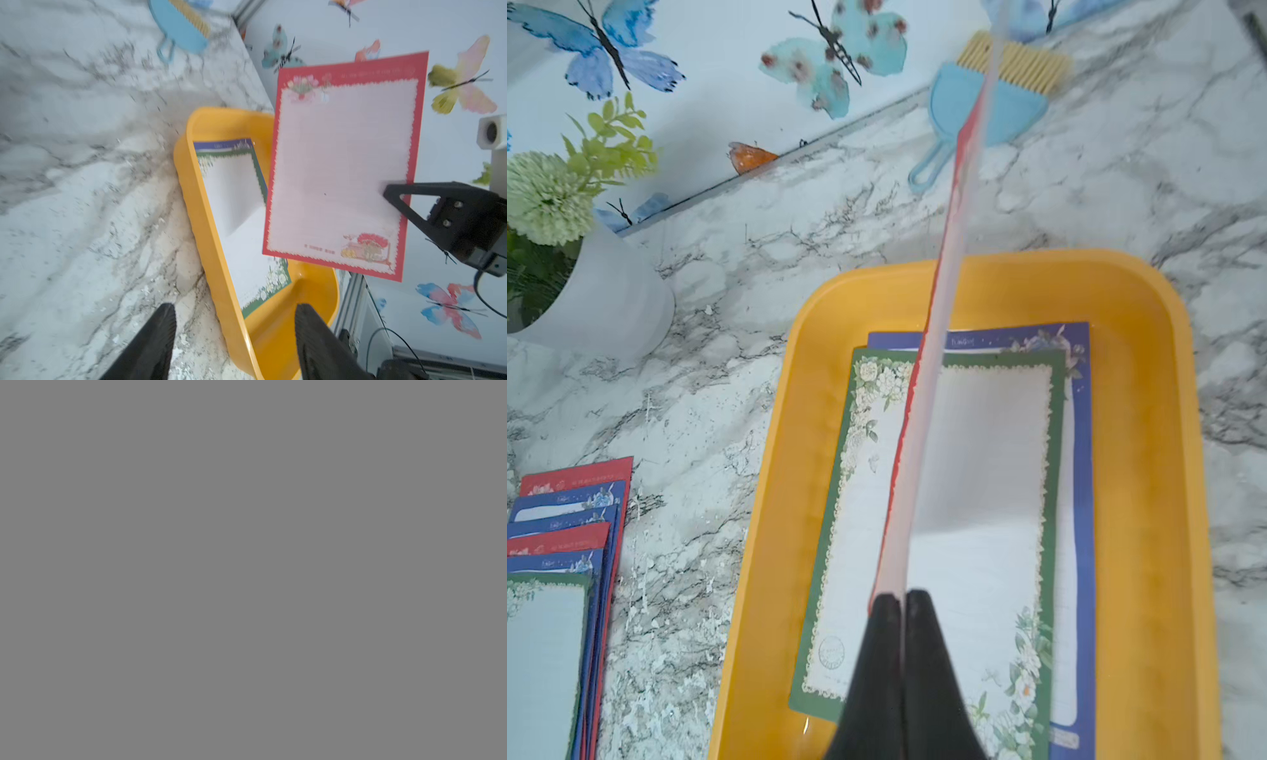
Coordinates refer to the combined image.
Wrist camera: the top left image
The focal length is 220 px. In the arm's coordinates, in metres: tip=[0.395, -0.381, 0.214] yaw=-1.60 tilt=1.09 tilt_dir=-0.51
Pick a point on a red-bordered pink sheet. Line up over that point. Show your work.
Red-bordered pink sheet: pixel (341, 163)
Going straight down, the gripper lands at: (106, 302)
Error right in the picture ~ 0.175 m
Error up in the picture ~ 0.140 m
Picture right, in the arm's axes = (cos(yaw), sin(yaw)) = (cos(-1.60), sin(-1.60)) = (-0.029, -1.000)
Picture up, in the arm's axes = (-sin(yaw), cos(yaw)) = (1.000, -0.029)
Move = error right * picture right + error up * picture up = 0.175 * (-0.029, -1.000) + 0.140 * (1.000, -0.029) = (0.135, -0.179) m
Goal = tip + move = (0.395, -0.381) + (0.135, -0.179) = (0.530, -0.560) m
Distance to move = sqrt(0.135**2 + (-0.179)**2) = 0.224 m
Already lined up (within 0.02 m)? 0.224 >= 0.02, so no
